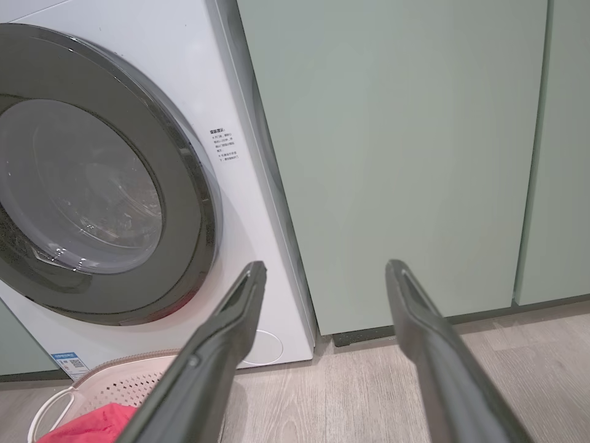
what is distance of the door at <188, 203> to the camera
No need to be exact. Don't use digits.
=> Four hundred ninety millimetres.
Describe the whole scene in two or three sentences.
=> A white front-loading washing machine with a dark round door stands beside pale green cabinet panels. A pink basket with something red in it sits on the light wood-look floor in front of the machine. Two grey gripper fingers reach into the view from the bottom.
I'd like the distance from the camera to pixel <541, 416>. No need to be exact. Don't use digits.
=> Four hundred forty-six millimetres.
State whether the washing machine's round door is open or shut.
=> The washing machine's round door is shut.
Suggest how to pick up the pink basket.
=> Grip it by its rim or handle.
